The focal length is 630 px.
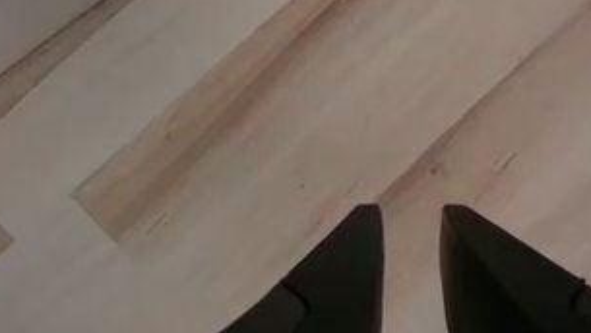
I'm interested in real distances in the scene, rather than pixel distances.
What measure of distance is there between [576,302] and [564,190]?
0.249 m

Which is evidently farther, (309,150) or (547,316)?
(309,150)

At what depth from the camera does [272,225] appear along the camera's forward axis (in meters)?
0.286

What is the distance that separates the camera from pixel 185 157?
0.924 feet

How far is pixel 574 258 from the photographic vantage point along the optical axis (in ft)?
0.979

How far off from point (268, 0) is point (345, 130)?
68mm

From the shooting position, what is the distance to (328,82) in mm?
284

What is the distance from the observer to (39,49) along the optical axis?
0.274 metres

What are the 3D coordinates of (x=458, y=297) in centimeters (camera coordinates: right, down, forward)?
(2.4, 1.9, 9.2)

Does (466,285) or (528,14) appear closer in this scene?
(466,285)

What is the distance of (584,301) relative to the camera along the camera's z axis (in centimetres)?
6.8

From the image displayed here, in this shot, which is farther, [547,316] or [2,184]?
[2,184]

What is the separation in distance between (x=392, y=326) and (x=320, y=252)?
0.224m

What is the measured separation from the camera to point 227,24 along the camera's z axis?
0.279 meters

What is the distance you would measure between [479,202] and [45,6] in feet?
0.696

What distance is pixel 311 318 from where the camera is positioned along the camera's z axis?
0.067m

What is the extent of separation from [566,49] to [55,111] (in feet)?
0.774

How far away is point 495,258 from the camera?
8.1cm

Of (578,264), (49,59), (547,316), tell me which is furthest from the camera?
(578,264)

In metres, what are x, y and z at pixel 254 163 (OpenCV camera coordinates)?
(-0.017, -0.002, 0.284)

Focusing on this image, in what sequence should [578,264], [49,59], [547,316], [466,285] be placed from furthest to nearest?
[578,264]
[49,59]
[466,285]
[547,316]

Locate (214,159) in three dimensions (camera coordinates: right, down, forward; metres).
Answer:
(-0.035, -0.003, 0.283)
